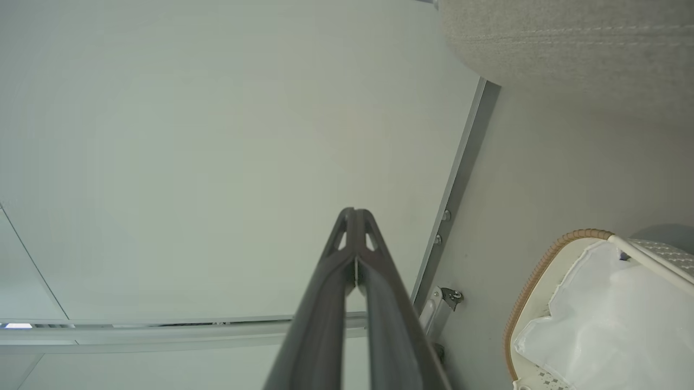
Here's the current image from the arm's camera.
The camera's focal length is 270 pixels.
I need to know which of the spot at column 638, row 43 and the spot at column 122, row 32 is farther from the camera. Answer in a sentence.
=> When the spot at column 638, row 43 and the spot at column 122, row 32 are compared by camera distance, the farther is the spot at column 122, row 32.
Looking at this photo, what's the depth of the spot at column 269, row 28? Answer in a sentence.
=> The spot at column 269, row 28 has a depth from the camera of 54 cm.
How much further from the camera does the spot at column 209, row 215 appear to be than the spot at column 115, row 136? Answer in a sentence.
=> The spot at column 209, row 215 sits deeper in the scene than the spot at column 115, row 136, by 13 cm.
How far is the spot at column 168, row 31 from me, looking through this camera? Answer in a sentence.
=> Relative to the camera, the spot at column 168, row 31 sits at a depth of 52 cm.
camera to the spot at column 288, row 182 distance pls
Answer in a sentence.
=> The estimated depth of the spot at column 288, row 182 from the camera is 71 cm.
